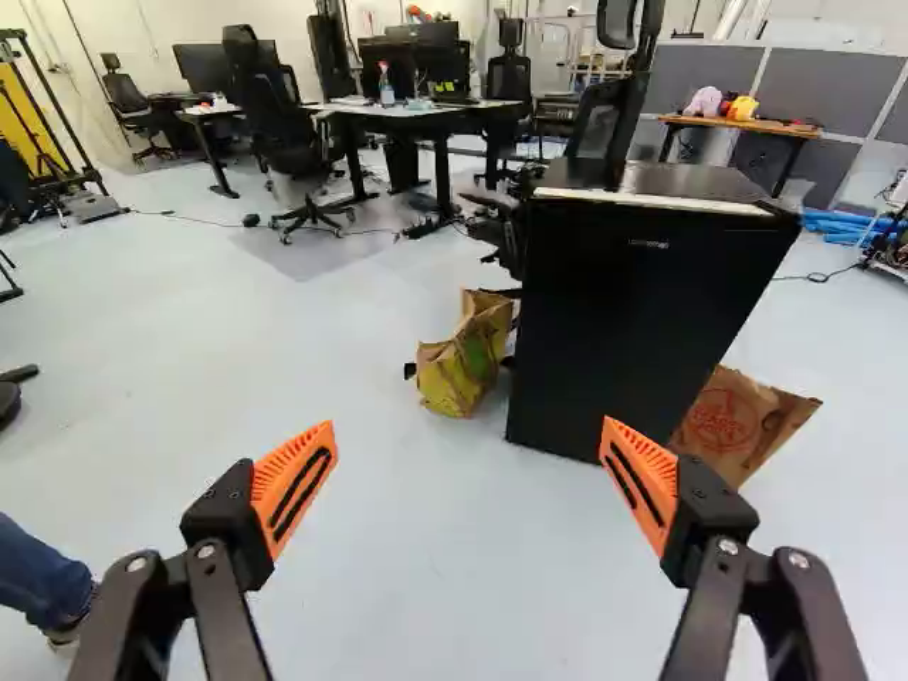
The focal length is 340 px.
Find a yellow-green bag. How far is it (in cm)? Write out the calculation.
Location: (458, 368)
Edge pixels: (440, 411), (482, 291)
Size in the image = sqrt((482 - 440)^2 + (411 - 291)^2) = 127 px
True size ≈ 48.2 cm
Distance = focal length * true size / size in the image = 340 * 48.2 / 127 = 129.0 cm
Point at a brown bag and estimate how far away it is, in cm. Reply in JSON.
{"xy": [739, 422], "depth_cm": 98.8}
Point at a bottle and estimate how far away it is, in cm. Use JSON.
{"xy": [386, 92], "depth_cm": 197.3}
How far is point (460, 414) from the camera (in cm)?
122.3
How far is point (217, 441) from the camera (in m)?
1.15
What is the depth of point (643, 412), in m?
0.89
